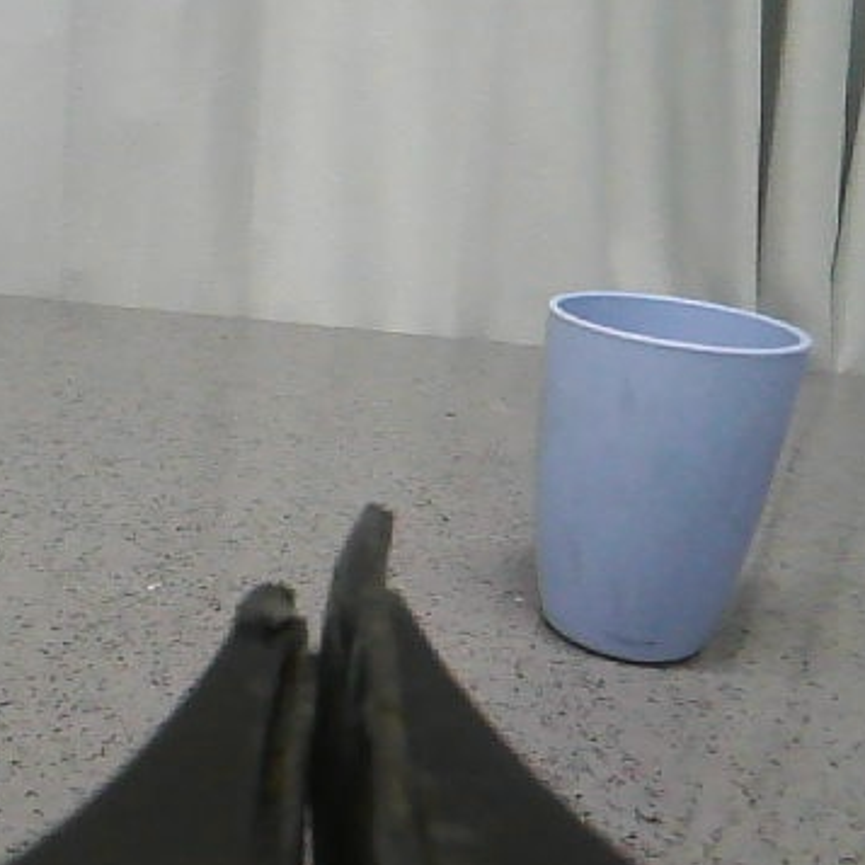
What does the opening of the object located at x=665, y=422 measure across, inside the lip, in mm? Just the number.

73

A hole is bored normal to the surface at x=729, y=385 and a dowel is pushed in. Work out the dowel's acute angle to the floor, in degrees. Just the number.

7

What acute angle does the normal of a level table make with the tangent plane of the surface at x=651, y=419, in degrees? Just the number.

6

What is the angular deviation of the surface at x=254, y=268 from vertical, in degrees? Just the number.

2

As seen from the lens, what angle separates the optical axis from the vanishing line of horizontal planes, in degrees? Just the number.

17

